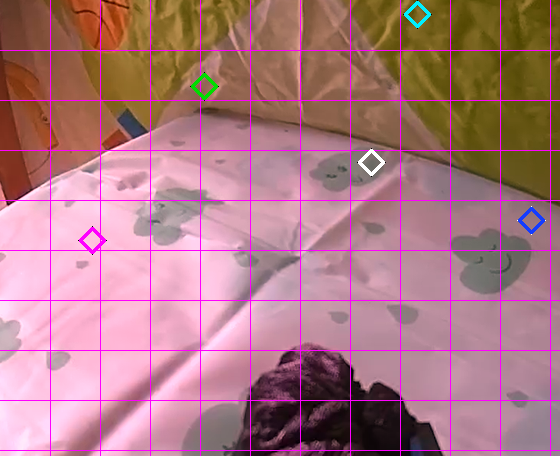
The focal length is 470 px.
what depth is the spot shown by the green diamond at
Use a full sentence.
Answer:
The estimated depth of the spot shown by the green diamond from the camera is 15.3 inches.
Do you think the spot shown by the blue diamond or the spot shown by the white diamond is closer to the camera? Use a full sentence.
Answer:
Measured from the camera, the closer of the spot shown by the blue diamond and the spot shown by the white diamond is the spot shown by the blue diamond.
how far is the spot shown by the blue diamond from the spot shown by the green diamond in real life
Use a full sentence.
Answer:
The Euclidean distance from the spot shown by the green diamond to the spot shown by the blue diamond measures 11.0 inches.
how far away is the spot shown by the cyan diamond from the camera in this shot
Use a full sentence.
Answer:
Along the camera's viewing axis, the spot shown by the cyan diamond is 10.0 inches out.
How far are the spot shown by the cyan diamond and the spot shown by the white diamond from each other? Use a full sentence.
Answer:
The spot shown by the cyan diamond and the spot shown by the white diamond are 4.5 inches apart.
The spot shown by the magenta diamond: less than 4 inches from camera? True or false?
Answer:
false
